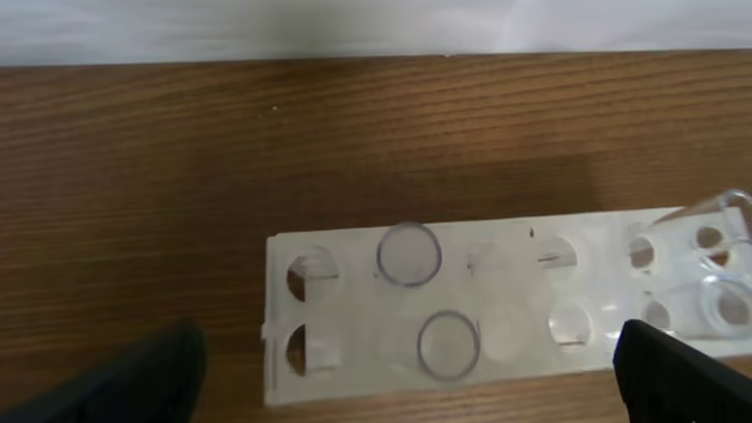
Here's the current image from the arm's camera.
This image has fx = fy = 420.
In the pointing direction, the distance still to close between the jaws and the white rack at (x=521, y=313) is 44 mm.
The off-center distance of the white rack from the gripper centerline is 37 mm right.
